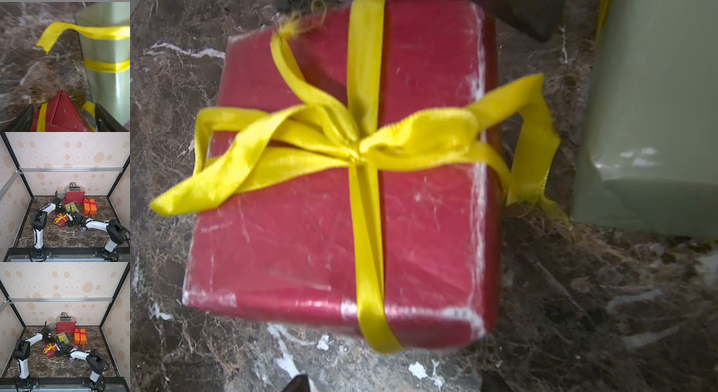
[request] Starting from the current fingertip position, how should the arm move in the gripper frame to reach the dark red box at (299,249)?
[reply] Approximately 0.035 m left, 0.037 m up and 0.024 m forward.
